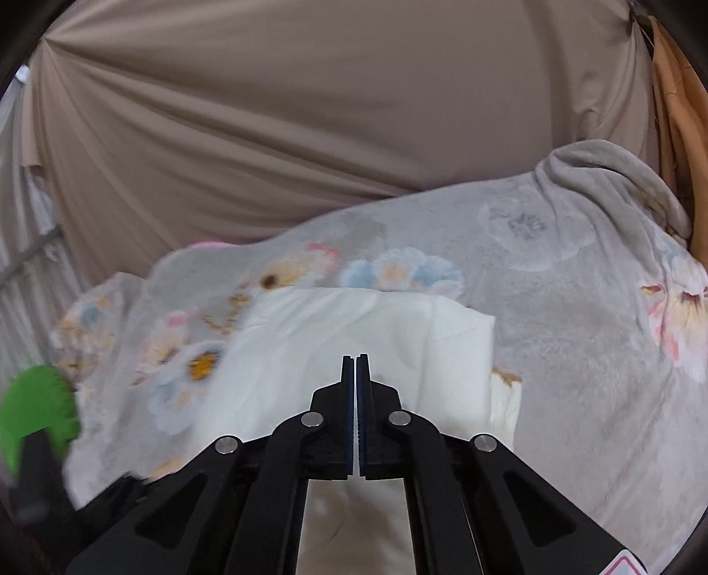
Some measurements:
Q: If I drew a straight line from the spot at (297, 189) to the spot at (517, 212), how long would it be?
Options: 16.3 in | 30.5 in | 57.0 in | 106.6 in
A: 16.3 in
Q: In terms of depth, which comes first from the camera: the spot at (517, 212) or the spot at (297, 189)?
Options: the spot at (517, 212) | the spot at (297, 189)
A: the spot at (517, 212)
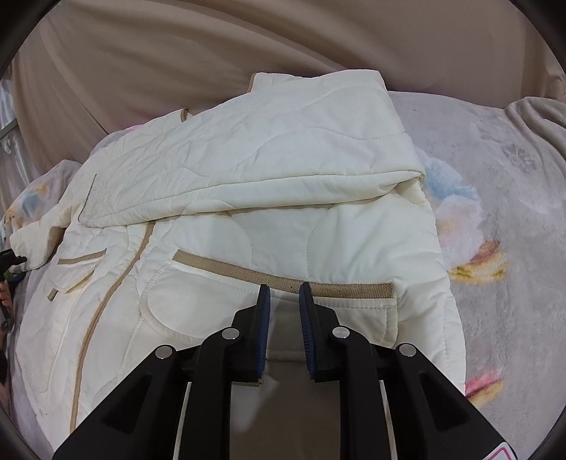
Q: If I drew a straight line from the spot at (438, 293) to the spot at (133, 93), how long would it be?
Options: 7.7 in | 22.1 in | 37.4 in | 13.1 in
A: 22.1 in
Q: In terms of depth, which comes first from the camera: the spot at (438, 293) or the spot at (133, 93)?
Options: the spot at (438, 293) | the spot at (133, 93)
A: the spot at (438, 293)
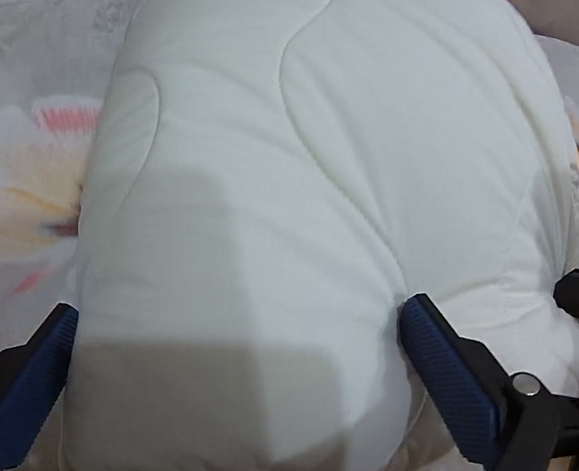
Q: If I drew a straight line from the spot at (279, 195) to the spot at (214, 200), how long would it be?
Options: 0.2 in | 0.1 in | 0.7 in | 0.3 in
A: 0.7 in
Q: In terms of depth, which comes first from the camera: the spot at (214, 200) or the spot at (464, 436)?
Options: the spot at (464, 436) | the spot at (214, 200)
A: the spot at (464, 436)
